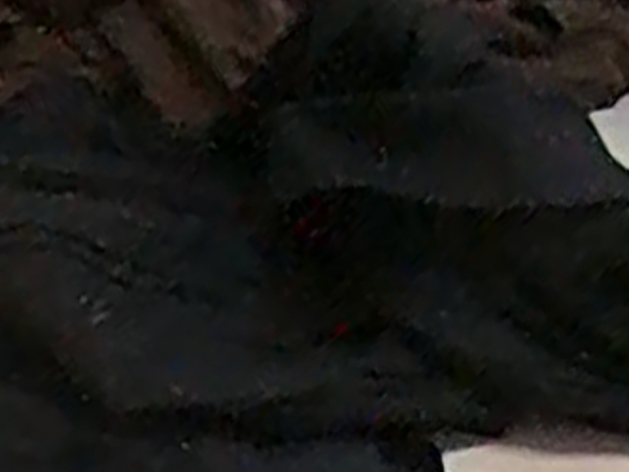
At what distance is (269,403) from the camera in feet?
1.932

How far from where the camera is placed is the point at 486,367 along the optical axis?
0.661 metres

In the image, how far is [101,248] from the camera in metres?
0.623

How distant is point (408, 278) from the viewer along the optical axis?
2.138 feet

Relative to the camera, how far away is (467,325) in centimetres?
65.9

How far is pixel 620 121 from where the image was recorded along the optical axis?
3.878ft

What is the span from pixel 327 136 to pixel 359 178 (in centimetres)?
2.9

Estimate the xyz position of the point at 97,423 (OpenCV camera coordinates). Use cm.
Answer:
(-8.5, 7.4, 55.3)

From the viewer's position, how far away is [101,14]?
1.008 m

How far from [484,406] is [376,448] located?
0.270ft

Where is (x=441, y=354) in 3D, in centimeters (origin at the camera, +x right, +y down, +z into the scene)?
(6.0, 5.6, 65.6)

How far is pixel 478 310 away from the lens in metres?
0.662

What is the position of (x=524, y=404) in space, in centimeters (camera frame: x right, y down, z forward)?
(10.0, 8.1, 66.3)

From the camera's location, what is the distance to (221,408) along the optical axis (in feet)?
1.899
